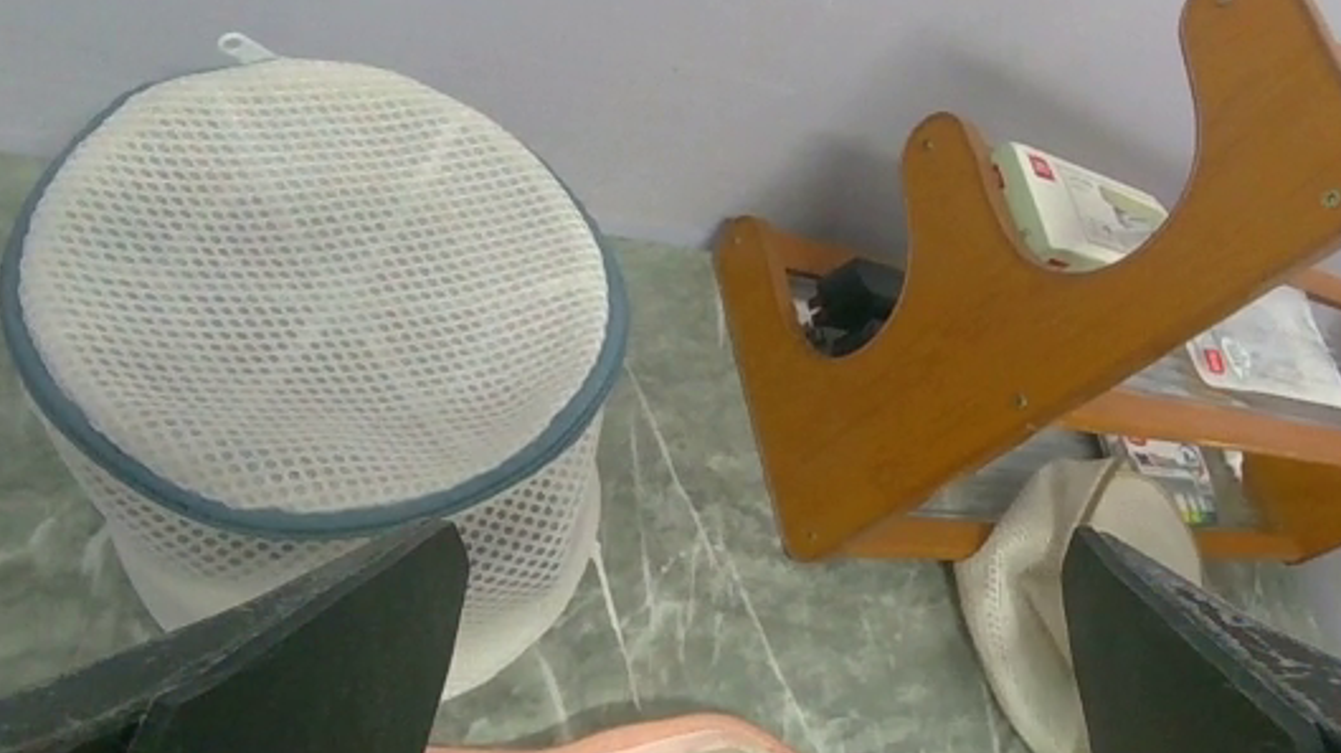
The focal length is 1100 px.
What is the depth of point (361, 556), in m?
0.12
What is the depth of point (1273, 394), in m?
0.57
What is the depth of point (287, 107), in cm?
32.6
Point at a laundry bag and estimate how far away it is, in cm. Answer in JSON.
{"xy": [318, 297], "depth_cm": 31.1}
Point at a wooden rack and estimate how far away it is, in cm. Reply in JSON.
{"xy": [1010, 346], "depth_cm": 42.8}
